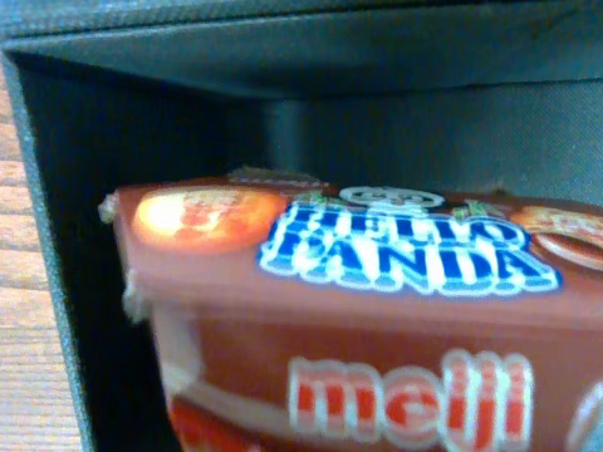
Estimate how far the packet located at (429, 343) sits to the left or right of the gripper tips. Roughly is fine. Right 0.01 m.
